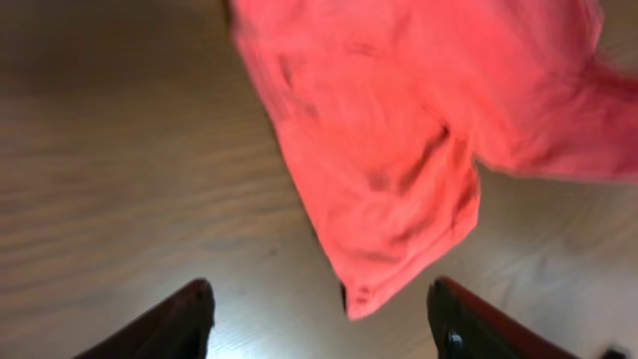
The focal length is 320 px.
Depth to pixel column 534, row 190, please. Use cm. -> 41.9 centimetres.
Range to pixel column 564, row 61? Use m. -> That's 0.435 metres.
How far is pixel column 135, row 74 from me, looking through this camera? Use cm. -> Its depth is about 22.1 centimetres.
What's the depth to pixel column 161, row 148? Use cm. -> About 22.7 centimetres from the camera.
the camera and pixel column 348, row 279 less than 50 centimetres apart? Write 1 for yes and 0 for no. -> 1
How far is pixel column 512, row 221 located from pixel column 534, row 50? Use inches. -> roughly 8.8 inches
